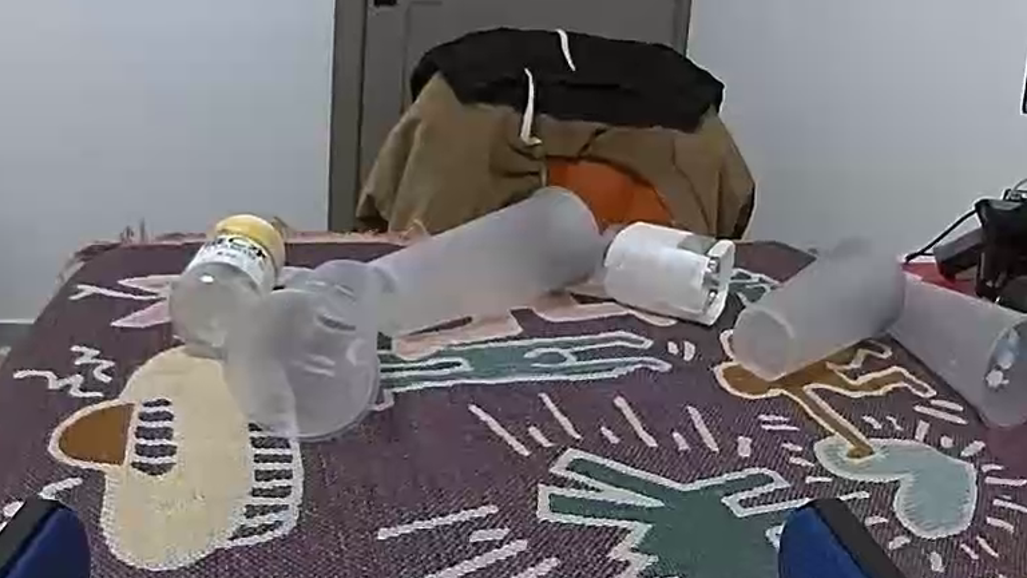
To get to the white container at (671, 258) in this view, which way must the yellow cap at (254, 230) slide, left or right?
Right

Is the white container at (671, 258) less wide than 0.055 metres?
No

